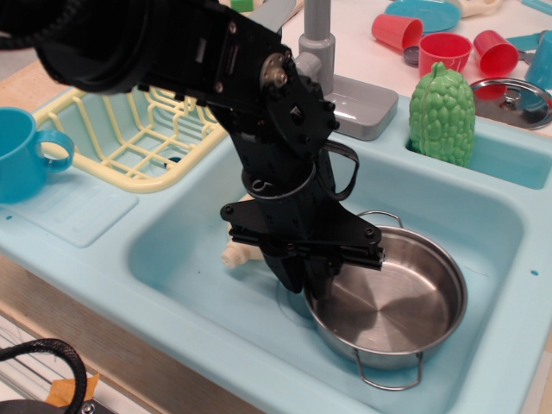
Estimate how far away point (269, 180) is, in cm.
27.1
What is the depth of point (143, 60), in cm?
15.5
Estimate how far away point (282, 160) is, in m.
0.255
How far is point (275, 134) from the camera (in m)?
0.245
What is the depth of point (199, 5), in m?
0.184
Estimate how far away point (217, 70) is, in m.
0.192
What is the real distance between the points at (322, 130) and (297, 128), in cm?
2.4
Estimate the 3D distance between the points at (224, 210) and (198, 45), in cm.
15.6
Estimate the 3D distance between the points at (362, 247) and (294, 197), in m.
0.065
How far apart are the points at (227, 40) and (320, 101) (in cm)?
7.5
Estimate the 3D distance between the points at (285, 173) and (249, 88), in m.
0.063
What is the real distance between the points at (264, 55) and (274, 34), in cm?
1.2
